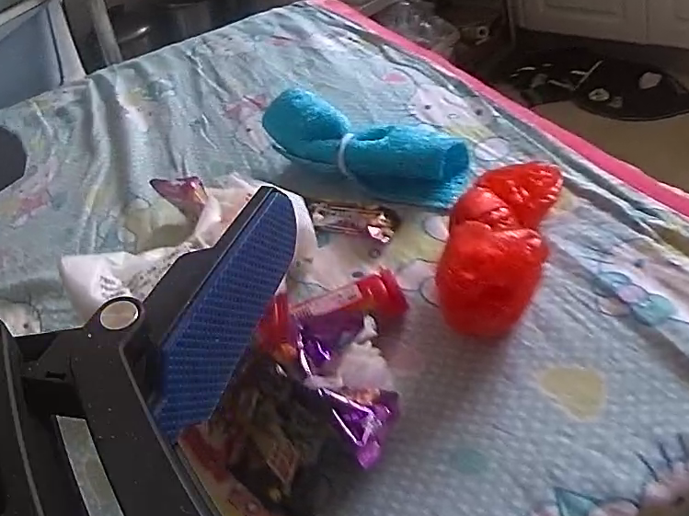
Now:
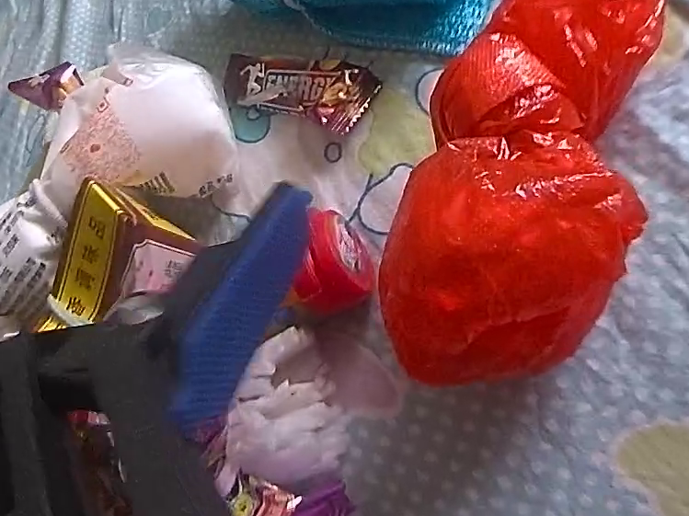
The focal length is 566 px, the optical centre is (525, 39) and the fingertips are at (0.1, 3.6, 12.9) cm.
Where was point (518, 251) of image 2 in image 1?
[496, 257]
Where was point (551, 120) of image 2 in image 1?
[508, 221]
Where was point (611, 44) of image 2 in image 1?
[534, 195]
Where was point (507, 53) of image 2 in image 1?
[486, 194]
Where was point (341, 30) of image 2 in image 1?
[375, 189]
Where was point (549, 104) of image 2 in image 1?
[507, 215]
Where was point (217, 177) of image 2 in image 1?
[304, 258]
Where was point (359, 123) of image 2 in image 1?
[392, 238]
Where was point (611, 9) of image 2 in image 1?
[535, 179]
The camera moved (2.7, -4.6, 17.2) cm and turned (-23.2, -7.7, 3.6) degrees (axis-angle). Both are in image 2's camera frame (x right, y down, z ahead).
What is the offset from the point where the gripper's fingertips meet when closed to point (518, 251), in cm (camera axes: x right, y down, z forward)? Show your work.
Same point in image 1: (496, 257)
Lens distortion: small
Corrected for the turn = (496, 257) rotated by (23.2, 7.7, -3.6) degrees = (578, 17)
Parallax in y = 17 - 251 = -234 px
Pixels from centre = 17 - 39 = -22 px
Depth = (focal length * move down - pixels from centre * move ahead) / parallax = (566 * (-4.6) - (-22) * 17.2) / (-234) = (-2603.6 - (-378.4)) / (-234) = -2225.2 / (-234) = 9.5 cm
Right of the camera = (x - centre x) * depth / focal length = (518 - 525) * 9.5 / 566 = -0.1 cm
Down from the camera = (y - centre y) * depth / focal length = (251 - 39) * 9.5 / 566 = 3.6 cm
Offset = (right, down, depth) - fingertips = (-0.1, 3.6, 9.5) - (0.1, 3.6, 12.9) = (-0.2, 0.0, -3.4) cm
Between the fingers? maybe
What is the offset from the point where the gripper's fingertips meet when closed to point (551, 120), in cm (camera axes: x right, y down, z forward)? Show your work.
Same point in image 1: (508, 221)
Lens distortion: too large to triangulate
Depth: about 13.4 cm
Right of the camera = (x - centre x) * depth / focal length = (551 - 525) * 13.4 / 566 = 0.6 cm
Down from the camera = (y - centre y) * depth / focal length = (120 - 39) * 13.4 / 566 = 1.9 cm
Offset = (right, down, depth) - fingertips = (0.6, 1.9, 13.4) - (0.1, 3.6, 12.9) = (0.5, -1.7, 0.5) cm
Between the fingers? maybe
